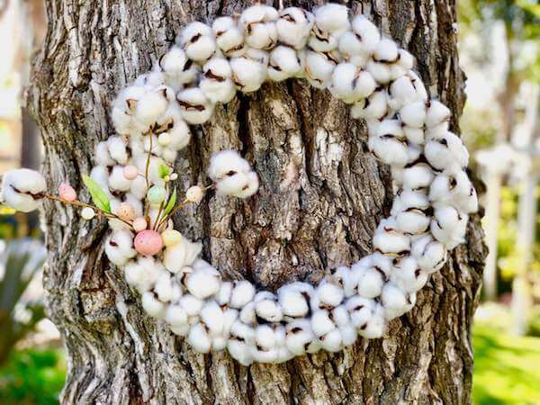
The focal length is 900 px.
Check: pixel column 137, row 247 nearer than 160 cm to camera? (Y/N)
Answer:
Y
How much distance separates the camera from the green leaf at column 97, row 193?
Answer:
Around 97.9 cm.
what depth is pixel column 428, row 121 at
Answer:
Depth: 99.6 cm.
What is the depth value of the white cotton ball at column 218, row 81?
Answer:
The depth is 98.6 cm.
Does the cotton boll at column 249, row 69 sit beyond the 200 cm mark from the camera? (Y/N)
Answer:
N
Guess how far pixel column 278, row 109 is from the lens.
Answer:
Somewhere near 102.1 cm.
